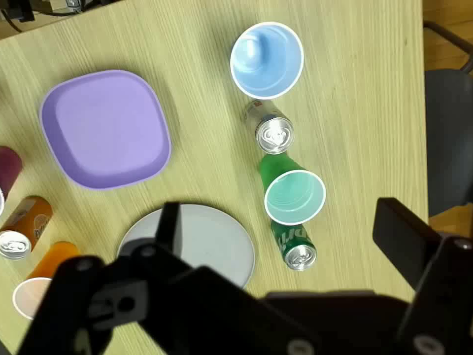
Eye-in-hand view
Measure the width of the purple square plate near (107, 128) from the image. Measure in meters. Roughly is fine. Something like 0.19 m.
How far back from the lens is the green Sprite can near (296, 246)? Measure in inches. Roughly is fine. The camera is 23 in from the green Sprite can near (296, 246).
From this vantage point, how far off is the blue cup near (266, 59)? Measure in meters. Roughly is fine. Approximately 0.56 m.
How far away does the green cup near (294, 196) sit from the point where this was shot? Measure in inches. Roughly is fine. Depth: 23 in.
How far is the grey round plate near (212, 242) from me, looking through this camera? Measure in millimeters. It's about 690 mm away.
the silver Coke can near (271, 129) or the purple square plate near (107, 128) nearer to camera The silver Coke can is closer.
